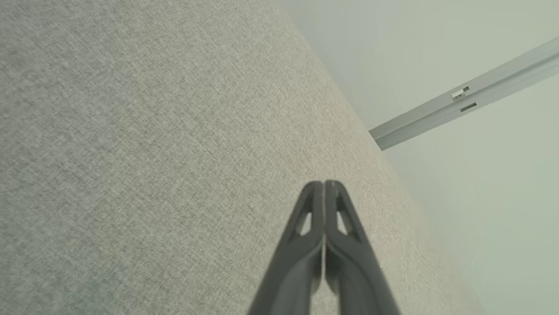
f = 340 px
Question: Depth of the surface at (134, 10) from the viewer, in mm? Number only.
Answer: 202

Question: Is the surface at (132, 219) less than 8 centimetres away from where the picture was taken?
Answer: No.

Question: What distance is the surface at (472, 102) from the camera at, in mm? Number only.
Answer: 672

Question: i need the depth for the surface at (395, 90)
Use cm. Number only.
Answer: 72.2

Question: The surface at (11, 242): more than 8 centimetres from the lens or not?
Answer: Yes.

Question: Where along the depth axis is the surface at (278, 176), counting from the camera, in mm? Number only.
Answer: 238

